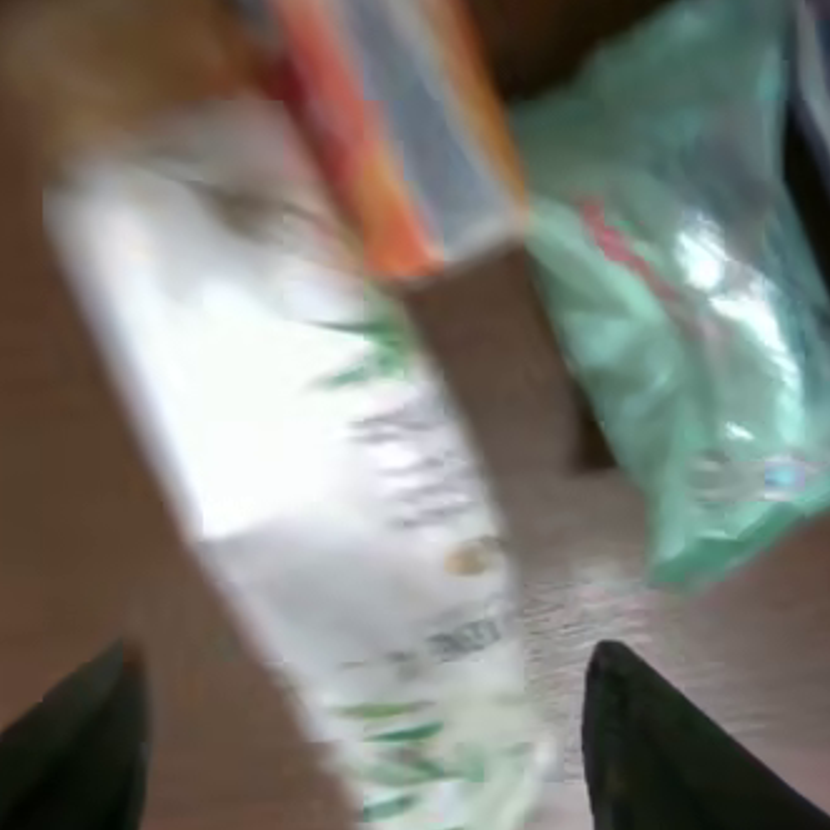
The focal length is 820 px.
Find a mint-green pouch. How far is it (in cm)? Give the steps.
Position in the image: (703, 369)
Opposite edges: (632, 31), (789, 526)
Apparent size = sqrt((789 - 632)^2 + (526 - 31)^2) = 519 px
Physical size ≈ 11.6 cm
Distance = focal length * physical size / apparent size = 820 * 11.6 / 519 = 18.3 cm
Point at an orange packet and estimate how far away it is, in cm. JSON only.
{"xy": [402, 114], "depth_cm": 13.9}
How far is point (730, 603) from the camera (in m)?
0.224
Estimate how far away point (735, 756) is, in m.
0.066
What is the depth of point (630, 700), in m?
0.077
